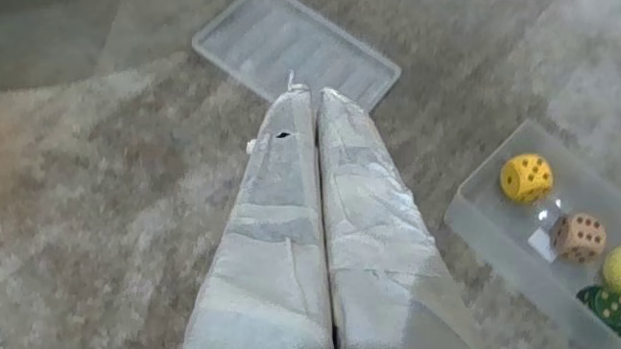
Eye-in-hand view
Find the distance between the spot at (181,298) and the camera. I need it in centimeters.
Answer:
72.7 centimetres
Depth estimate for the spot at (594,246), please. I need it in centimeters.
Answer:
82.5 centimetres
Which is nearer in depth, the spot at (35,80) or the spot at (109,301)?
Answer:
The spot at (109,301)
